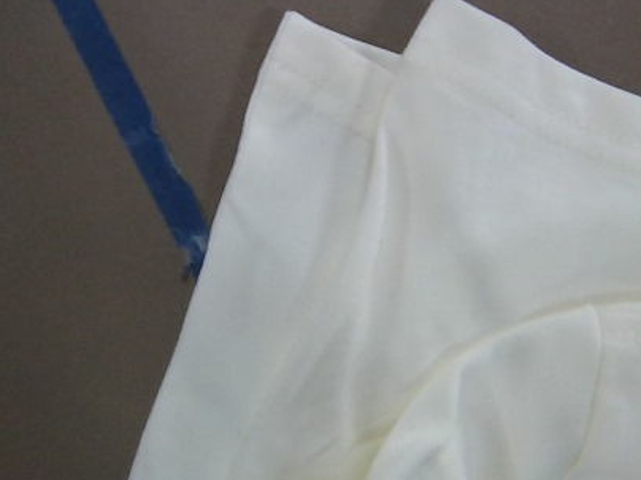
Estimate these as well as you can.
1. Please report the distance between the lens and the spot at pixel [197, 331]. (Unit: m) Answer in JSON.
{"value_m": 0.181}
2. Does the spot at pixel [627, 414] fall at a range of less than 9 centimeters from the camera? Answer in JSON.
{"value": false}
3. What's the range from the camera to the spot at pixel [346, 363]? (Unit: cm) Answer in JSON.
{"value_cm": 18.5}
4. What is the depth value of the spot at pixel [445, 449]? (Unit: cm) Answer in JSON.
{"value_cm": 18.8}
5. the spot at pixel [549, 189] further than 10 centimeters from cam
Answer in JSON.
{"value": true}
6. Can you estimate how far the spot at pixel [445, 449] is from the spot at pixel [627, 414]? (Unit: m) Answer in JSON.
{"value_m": 0.047}
